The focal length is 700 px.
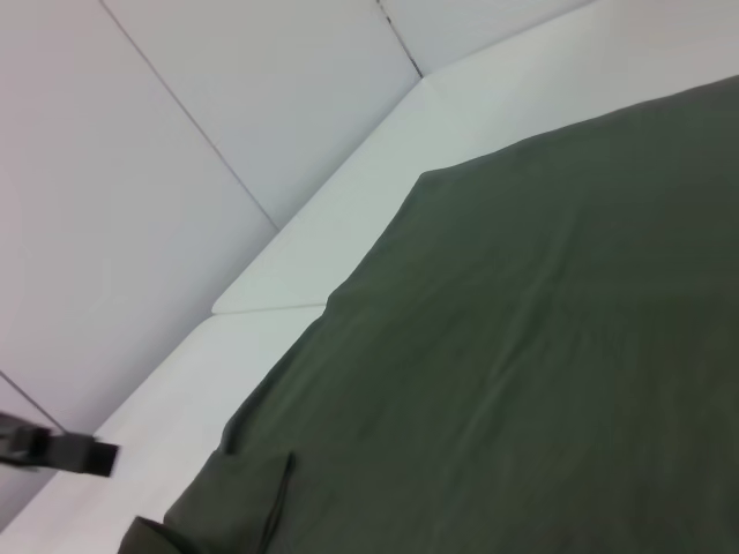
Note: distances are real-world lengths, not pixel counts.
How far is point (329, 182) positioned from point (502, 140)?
1.125 ft

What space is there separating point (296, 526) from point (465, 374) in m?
0.148

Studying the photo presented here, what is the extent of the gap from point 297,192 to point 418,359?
579 millimetres

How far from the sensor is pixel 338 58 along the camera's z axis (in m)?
1.075

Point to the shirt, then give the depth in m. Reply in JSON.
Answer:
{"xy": [543, 347], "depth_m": 0.447}

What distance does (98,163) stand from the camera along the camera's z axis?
85.8 centimetres

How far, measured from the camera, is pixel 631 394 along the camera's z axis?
0.375 meters

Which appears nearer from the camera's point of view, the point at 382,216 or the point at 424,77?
the point at 382,216

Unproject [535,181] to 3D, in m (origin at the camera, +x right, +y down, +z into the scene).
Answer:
(0.145, -0.089, 0.641)

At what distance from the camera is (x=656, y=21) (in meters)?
0.783

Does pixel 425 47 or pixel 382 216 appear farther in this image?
pixel 425 47

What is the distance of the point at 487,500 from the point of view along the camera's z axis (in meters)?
0.374

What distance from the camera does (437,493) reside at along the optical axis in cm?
40.0

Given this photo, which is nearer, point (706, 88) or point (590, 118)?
point (706, 88)

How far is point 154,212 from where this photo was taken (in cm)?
90.6

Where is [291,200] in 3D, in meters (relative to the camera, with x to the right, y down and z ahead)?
(-0.126, -0.118, 1.040)

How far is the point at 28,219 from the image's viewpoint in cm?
80.8

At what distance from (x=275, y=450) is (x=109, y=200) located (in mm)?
476
